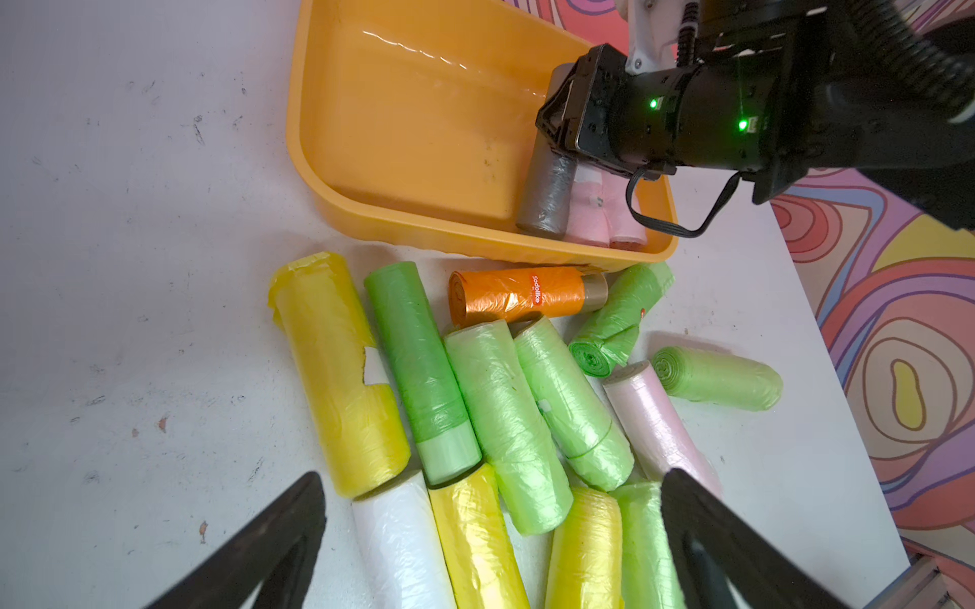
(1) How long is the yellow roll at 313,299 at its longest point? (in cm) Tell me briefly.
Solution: around 14.0 centimetres
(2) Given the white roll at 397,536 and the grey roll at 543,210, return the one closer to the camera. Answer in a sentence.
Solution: The closer one is the white roll.
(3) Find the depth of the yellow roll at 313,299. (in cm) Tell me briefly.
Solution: Close to 21.4 centimetres.
